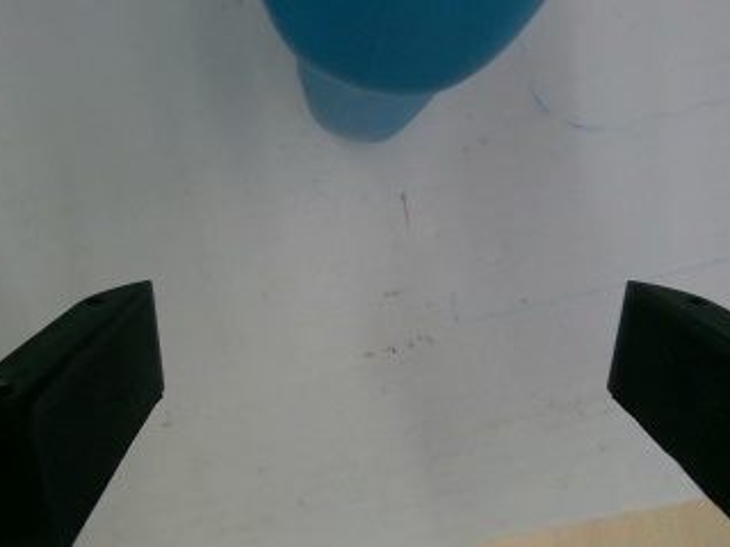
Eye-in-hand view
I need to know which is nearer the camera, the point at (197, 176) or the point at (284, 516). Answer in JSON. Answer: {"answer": "point at (197, 176)"}
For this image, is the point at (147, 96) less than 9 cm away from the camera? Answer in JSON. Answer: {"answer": false}
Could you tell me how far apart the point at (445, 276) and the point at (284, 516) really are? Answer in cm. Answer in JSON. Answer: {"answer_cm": 15.0}
